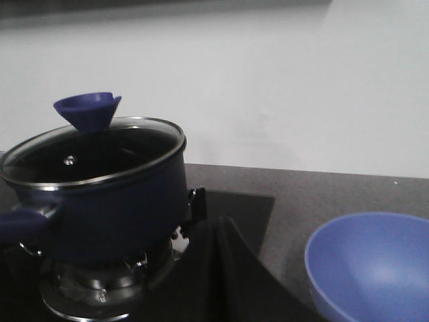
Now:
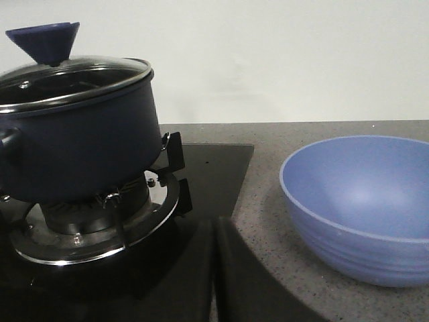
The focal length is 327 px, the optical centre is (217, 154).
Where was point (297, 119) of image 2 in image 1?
[318, 169]
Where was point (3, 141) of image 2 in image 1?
[47, 215]
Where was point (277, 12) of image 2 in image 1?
[303, 68]
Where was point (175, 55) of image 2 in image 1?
[202, 100]
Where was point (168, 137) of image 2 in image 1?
[194, 192]
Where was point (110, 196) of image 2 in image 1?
[139, 264]
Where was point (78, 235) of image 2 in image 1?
[104, 291]
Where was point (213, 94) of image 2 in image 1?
[236, 139]
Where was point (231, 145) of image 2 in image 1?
[252, 195]
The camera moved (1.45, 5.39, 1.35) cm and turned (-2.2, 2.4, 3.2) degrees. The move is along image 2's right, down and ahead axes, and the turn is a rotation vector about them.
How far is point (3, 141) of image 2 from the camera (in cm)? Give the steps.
Same point in image 1: (47, 215)
Lens distortion: small
Without the rotation = (47, 215) rotated by (2.2, -2.4, -3.2) degrees = (34, 213)
Parallax in y = 213 - 141 = 72 px
Pixels from centre = 213 - 154 = 59 px
Depth = (focal length · move down - pixels from centre · move ahead) / parallax = (327 · 5.39 - 59 · 1.35) / 72 = (1762.53 - 79.65) / 72 = 1682.88 / 72 = 23.4 cm
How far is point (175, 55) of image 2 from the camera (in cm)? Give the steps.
Same point in image 1: (202, 100)
Lens distortion: small
Without the rotation = (202, 100) rotated by (2.2, -2.4, -3.2) degrees = (185, 88)
Parallax in y = 88 - 55 = 33 px
Pixels from centre = 88 - 154 = -66 px
Depth = (focal length · move down - pixels from centre · move ahead) / parallax = (327 · 5.39 - (-66) · 1.35) / 33 = (1762.53 - (-89.1)) / 33 = 1851.63 / 33 = 56.1 cm
